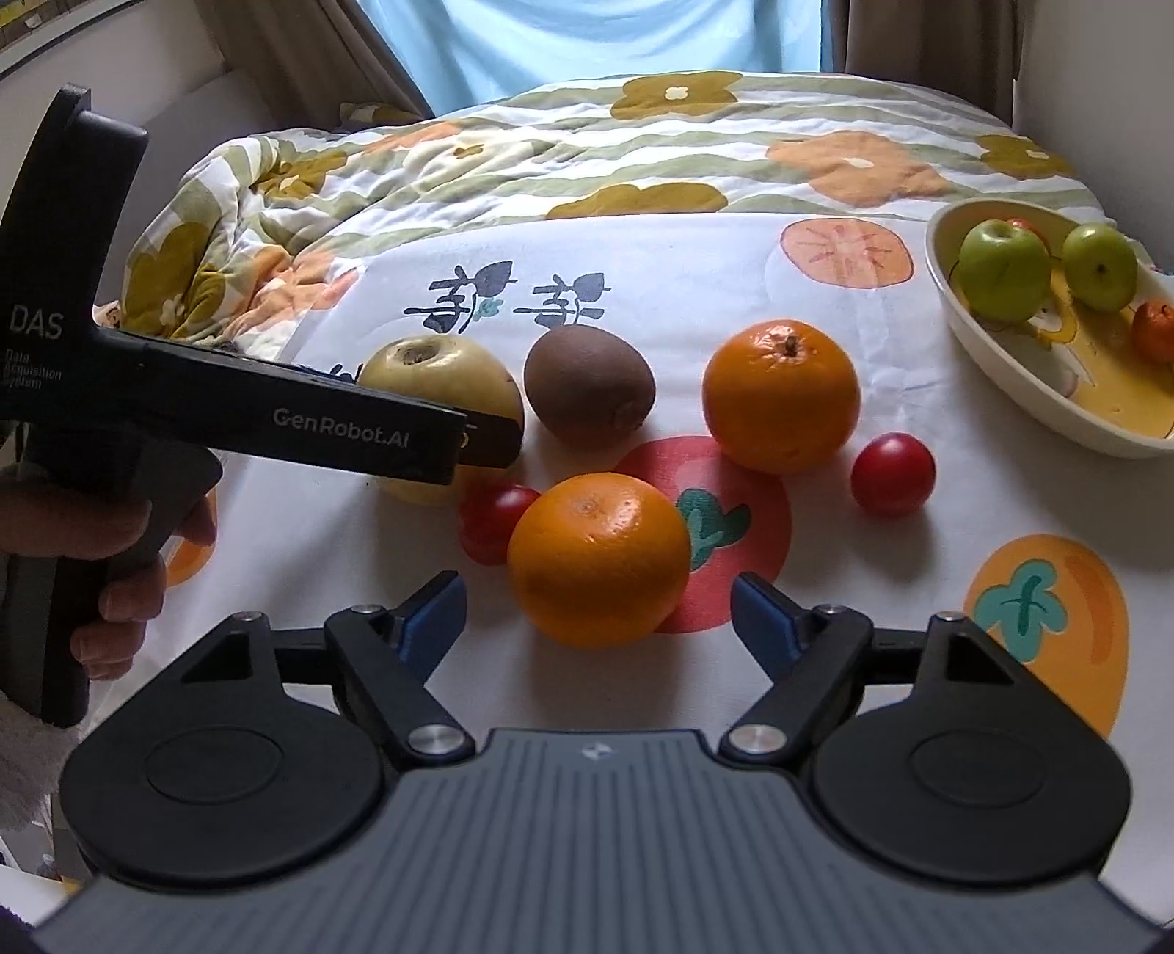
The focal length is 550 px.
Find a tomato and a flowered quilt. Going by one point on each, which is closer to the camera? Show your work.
Tomato: pixel (494, 519), depth ≈ 19.1 cm
Flowered quilt: pixel (661, 140), depth ≈ 82.6 cm
Depths: 19.1 < 82.6
Closer: tomato
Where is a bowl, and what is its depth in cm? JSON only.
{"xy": [1043, 397], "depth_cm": 16.4}
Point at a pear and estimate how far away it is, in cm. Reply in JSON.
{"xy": [441, 375], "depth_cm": 19.6}
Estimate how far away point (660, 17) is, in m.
1.128
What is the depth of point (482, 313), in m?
0.305
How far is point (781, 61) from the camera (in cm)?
117.8
